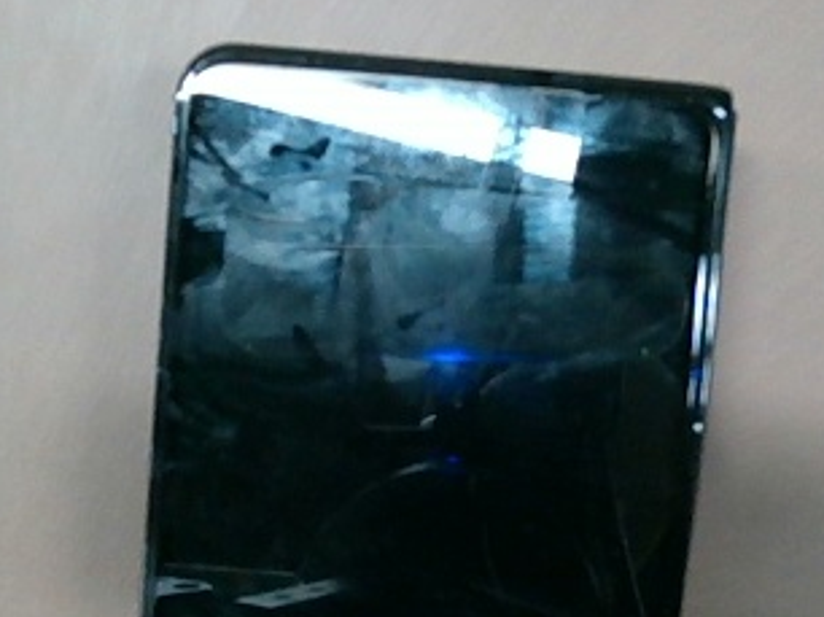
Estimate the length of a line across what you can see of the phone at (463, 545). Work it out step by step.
Physical span: about 6.7 cm
Edge pixels: (149, 523), (684, 561)
Apparent span = sqrt((684 - 149)^2 + (561 - 523)^2) = 536 px
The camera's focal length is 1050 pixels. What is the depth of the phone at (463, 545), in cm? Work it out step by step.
Distance from the camera = focal length * physical span / apparent span = 1050 * 6.7 / 536 = 13.1 cm
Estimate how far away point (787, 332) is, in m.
0.156
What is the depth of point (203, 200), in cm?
12.7
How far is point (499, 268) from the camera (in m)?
0.126
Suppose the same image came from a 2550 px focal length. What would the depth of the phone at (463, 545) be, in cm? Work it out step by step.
Distance from the camera = focal length * physical span / apparent span = 2550 * 6.7 / 536 = 31.9 cm
